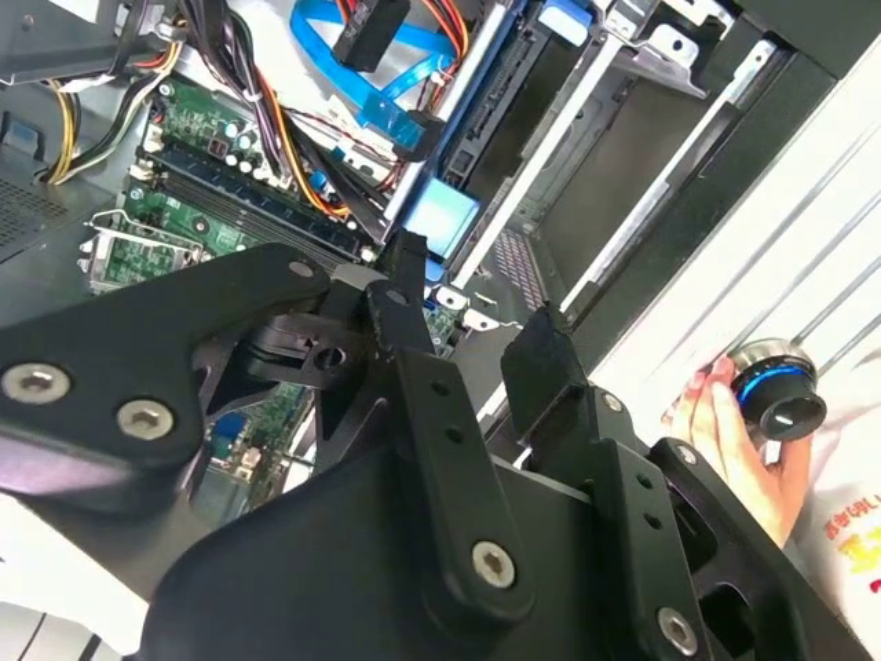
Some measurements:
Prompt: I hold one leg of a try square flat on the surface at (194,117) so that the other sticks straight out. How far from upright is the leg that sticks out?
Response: 4 deg

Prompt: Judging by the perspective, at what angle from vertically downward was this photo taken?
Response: 31 deg

